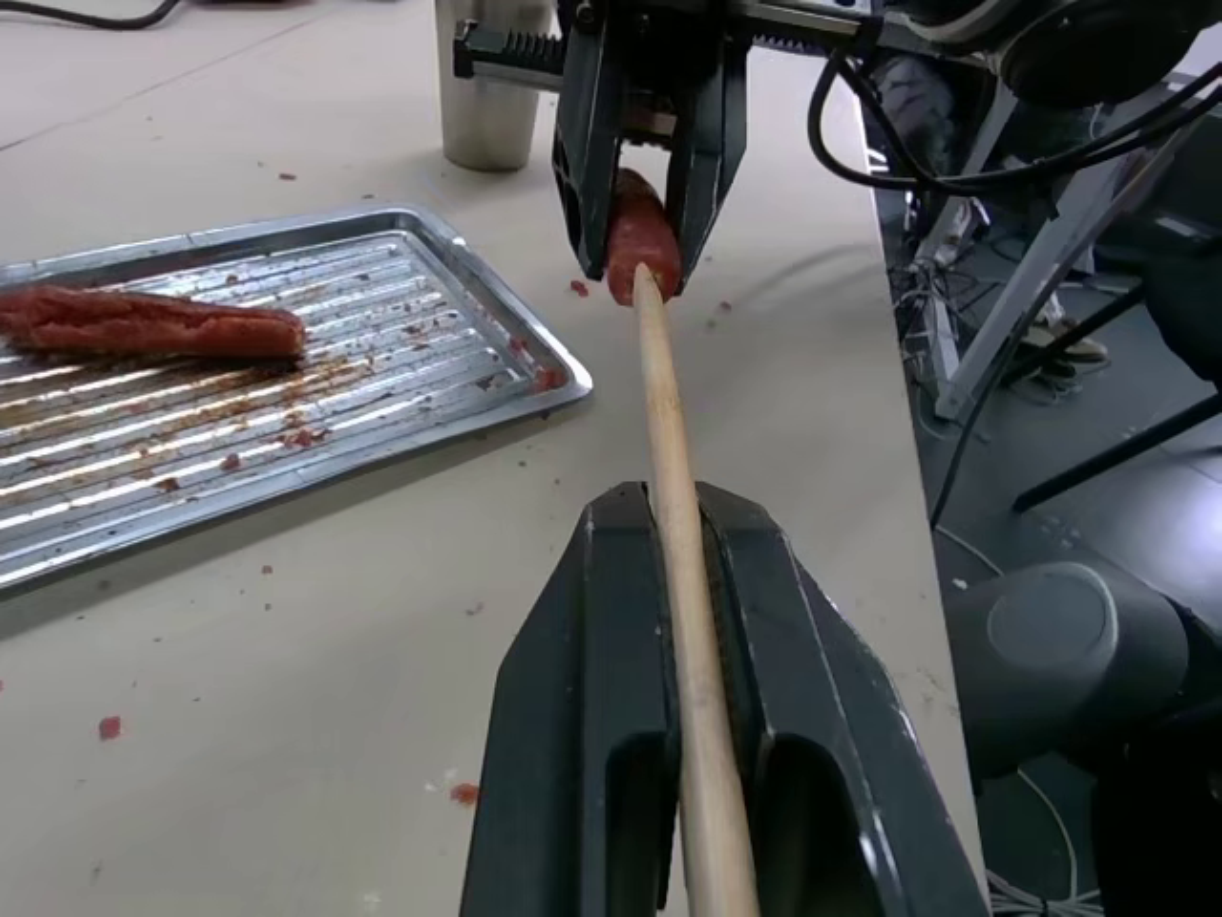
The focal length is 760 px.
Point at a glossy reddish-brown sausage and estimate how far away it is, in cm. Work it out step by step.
Position in the image: (638, 237)
Edges: (608, 236), (674, 236)
Size in pixels = 674 - 608 = 66 px
True size ≈ 1.5 cm
Depth = focal length * true size / size in pixels = 760 * 1.5 / 66 = 17.3 cm
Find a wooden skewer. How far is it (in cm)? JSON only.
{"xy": [718, 868], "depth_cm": 5.8}
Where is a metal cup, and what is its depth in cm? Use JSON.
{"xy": [485, 115], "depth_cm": 38.1}
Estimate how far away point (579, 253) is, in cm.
17.5
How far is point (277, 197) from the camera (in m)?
0.350
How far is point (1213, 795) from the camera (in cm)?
29.0
